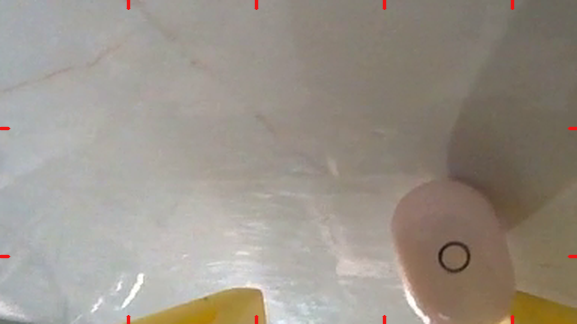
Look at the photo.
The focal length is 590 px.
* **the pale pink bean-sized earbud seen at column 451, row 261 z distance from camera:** 3 inches
